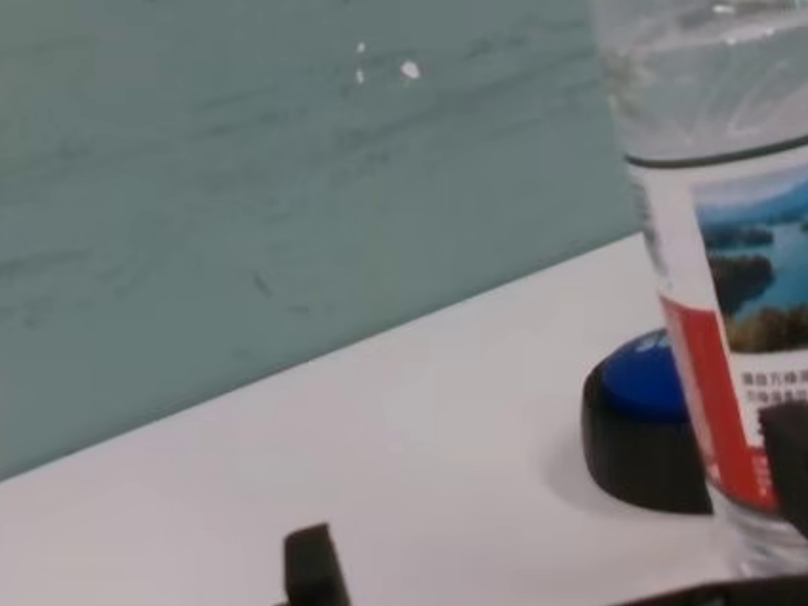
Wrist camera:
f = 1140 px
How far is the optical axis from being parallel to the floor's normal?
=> 72°
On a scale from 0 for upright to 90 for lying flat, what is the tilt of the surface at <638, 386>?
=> 75°
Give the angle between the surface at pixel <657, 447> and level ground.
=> 83°
